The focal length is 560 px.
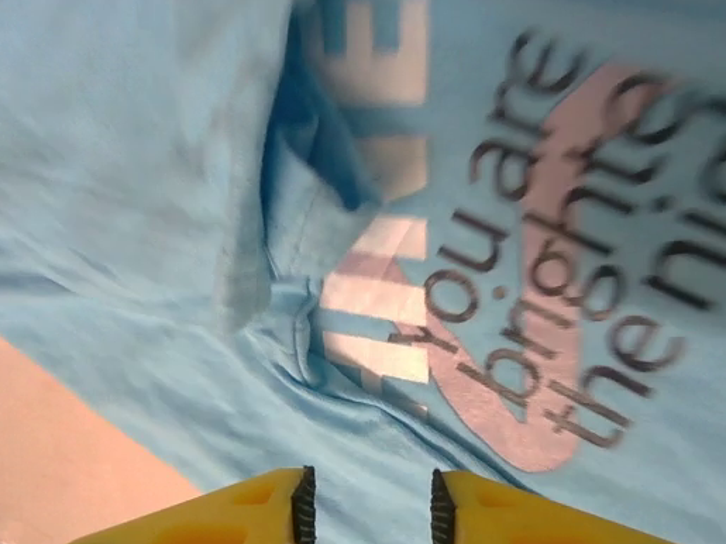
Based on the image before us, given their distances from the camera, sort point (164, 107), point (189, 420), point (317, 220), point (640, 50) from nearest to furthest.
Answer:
point (640, 50) < point (317, 220) < point (164, 107) < point (189, 420)

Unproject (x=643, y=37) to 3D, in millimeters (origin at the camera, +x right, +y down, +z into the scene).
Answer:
(50, -42, 100)

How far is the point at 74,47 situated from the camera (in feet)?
0.560

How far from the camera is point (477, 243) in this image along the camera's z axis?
12.7 cm

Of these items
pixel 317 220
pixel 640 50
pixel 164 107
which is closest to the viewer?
pixel 640 50

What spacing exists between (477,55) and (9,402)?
27.6 centimetres

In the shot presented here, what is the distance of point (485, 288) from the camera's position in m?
0.129

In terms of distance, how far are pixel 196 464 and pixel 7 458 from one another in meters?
0.158

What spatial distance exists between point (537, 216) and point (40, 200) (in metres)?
0.178

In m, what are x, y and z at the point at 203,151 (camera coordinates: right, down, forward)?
(-0.043, -0.032, 0.150)

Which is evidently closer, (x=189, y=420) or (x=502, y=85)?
(x=502, y=85)

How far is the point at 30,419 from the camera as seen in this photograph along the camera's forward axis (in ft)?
0.874

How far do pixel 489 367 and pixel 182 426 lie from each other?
0.125 metres

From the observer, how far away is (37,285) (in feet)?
0.733

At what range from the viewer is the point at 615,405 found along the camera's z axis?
4.82 inches

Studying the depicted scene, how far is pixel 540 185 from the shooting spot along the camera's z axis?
11.6 centimetres

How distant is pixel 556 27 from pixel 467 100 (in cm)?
2.2

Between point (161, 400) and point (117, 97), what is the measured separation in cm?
10.7

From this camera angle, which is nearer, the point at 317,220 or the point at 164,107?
the point at 317,220

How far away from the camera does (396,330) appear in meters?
0.145

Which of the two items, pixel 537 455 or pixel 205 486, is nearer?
pixel 537 455

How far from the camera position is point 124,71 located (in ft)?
0.537

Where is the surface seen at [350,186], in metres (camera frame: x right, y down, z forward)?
(-0.003, -0.019, 0.125)
